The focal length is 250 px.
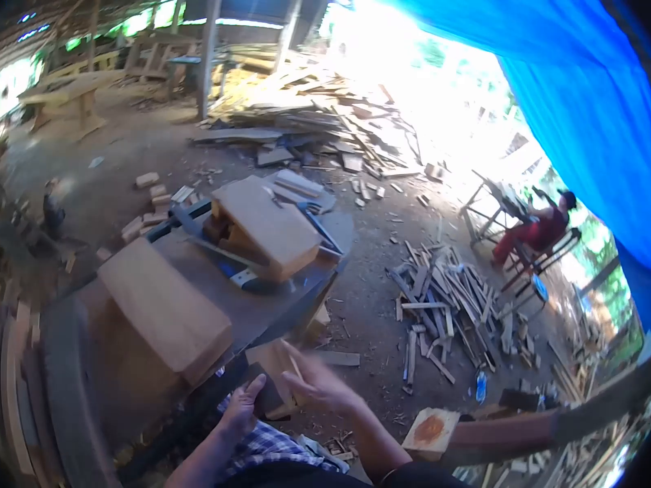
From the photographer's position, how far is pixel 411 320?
1527mm

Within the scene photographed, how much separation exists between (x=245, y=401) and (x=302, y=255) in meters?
0.376

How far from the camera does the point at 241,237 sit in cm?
62.5

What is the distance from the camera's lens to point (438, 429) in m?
0.901

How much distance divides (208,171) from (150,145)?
2.615 feet

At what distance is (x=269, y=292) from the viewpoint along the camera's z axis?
2.015 feet

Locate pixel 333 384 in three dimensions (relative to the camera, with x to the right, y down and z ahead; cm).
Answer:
(1.5, 23.1, 36.7)

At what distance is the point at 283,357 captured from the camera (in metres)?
0.417

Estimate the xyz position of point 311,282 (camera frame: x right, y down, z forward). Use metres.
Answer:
(-0.037, 0.105, 0.684)

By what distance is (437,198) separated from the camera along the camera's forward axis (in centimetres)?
280.9

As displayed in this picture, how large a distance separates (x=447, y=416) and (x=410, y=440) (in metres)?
0.235

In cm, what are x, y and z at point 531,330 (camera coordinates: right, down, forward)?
(239.4, 98.5, 202.6)

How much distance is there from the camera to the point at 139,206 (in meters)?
1.337

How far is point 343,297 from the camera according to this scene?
1483 mm

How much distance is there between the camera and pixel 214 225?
26.90 inches

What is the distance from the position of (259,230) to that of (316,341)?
0.761m
